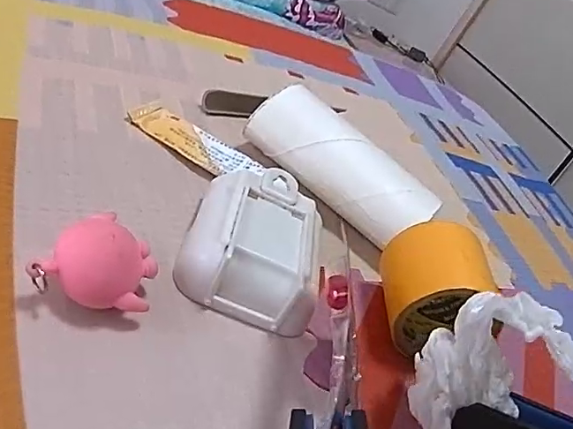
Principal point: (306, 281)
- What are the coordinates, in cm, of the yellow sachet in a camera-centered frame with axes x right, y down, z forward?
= (-7.3, -7.7, 24.0)
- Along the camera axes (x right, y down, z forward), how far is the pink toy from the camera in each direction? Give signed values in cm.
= (-6.7, -0.9, 15.1)
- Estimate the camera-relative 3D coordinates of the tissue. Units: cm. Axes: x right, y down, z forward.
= (4.5, 2.4, 16.9)
